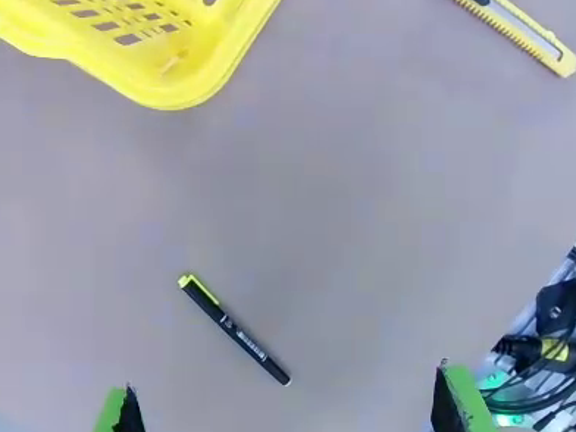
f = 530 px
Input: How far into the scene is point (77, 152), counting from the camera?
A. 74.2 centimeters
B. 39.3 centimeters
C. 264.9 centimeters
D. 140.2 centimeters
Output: B.
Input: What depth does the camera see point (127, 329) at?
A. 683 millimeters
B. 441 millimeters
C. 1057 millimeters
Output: B.
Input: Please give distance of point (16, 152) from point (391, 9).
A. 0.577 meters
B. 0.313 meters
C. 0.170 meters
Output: B.
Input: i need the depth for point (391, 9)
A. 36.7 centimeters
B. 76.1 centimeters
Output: A.
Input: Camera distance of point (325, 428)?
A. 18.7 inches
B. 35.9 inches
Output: A.
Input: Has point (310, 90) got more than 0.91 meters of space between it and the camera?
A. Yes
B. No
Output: B.
